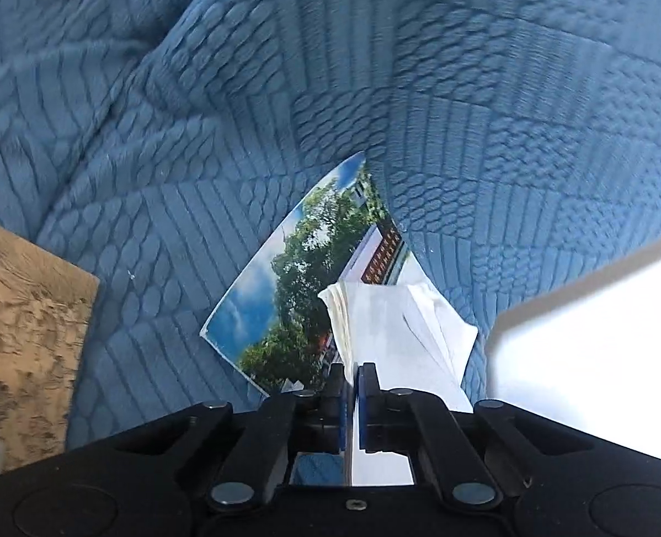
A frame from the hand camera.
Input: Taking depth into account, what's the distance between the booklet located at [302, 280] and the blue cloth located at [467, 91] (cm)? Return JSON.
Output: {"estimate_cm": 14.3}
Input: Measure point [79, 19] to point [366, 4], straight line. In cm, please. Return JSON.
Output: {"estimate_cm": 15.0}
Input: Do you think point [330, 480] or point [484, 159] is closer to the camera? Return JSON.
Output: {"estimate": "point [330, 480]"}
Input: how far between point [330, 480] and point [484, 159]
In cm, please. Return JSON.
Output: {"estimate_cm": 21.3}
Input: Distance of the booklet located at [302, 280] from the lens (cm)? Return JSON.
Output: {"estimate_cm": 23.2}
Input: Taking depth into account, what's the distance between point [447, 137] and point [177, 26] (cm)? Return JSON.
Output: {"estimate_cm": 17.1}
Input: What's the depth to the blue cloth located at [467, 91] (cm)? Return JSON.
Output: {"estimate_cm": 21.0}
